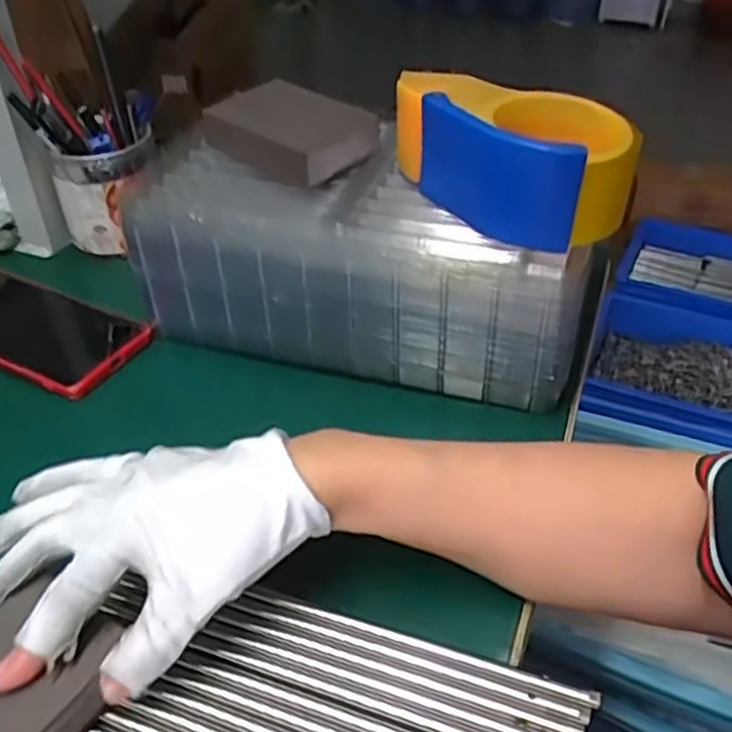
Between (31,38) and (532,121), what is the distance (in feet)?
5.796

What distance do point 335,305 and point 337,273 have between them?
0.075 feet

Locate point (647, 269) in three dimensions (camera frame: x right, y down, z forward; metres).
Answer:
(0.639, -0.219, 1.717)

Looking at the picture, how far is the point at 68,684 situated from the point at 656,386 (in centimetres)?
123.1

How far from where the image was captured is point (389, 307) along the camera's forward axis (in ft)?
1.436

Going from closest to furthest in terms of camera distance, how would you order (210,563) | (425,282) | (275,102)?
(210,563) → (425,282) → (275,102)

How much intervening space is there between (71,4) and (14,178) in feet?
4.887

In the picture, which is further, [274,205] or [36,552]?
[274,205]

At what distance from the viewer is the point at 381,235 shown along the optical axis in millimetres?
427

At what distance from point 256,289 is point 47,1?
1671 mm

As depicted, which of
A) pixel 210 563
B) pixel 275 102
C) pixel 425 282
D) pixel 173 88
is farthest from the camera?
pixel 173 88

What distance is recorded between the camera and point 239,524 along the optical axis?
31.3cm

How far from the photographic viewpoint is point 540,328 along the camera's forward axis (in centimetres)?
41.4

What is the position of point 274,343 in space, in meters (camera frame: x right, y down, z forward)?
(-0.058, -0.014, 0.479)

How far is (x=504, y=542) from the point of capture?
13.13 inches

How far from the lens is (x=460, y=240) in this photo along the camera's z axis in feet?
1.403

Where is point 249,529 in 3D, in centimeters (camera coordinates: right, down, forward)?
(-4.8, 6.8, 31.3)

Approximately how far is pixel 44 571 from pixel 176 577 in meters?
0.071

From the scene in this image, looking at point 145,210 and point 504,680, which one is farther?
point 145,210

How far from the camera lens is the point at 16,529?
13.49 inches

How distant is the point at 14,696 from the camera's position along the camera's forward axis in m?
0.292

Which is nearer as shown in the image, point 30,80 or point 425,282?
point 425,282

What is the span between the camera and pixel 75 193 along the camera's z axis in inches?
22.19
